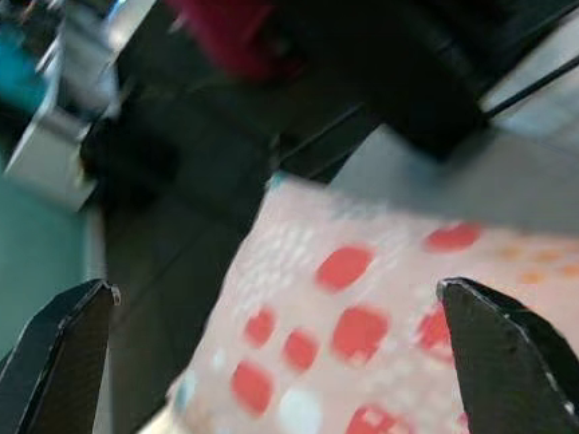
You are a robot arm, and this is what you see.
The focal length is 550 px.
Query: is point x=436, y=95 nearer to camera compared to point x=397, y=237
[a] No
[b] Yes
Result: a
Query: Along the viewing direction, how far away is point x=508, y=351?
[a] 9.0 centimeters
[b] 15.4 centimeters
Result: a
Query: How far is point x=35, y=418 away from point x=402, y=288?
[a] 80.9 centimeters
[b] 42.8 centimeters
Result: b
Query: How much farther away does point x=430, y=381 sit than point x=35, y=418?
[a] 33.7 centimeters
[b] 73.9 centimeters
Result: a
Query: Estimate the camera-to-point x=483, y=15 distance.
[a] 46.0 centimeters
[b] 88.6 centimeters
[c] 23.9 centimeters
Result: b
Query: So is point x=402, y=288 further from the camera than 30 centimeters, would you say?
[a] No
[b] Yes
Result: b
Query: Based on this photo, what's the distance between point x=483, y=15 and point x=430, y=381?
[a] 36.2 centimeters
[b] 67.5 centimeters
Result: b
